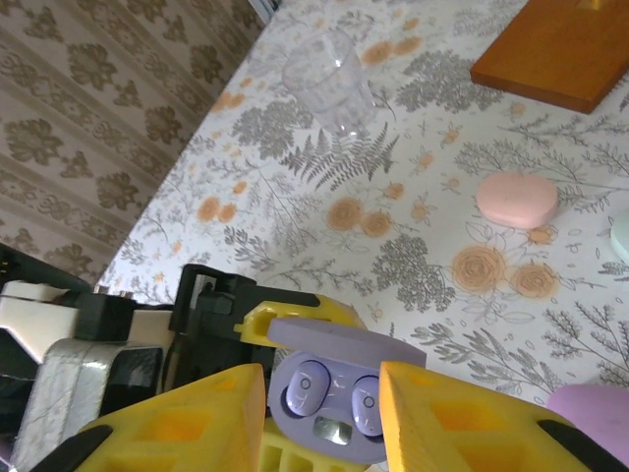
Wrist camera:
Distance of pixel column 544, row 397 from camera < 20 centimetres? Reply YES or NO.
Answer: NO
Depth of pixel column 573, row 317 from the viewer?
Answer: 26.7 centimetres
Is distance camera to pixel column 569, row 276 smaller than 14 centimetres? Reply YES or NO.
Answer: NO
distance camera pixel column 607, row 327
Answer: 25.4 centimetres
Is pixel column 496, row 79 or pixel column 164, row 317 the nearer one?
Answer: Pixel column 164, row 317
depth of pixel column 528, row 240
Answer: 30.4 centimetres
